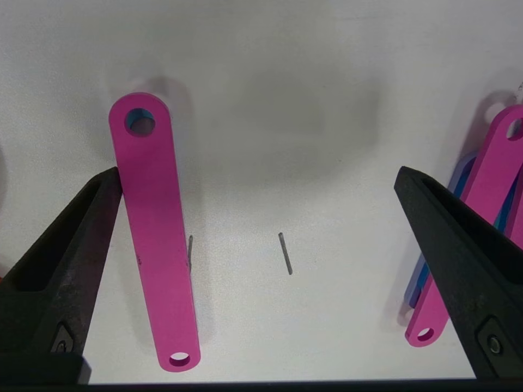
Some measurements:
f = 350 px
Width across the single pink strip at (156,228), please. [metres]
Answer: 0.020 m
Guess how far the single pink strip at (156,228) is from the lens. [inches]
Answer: 5.3 in
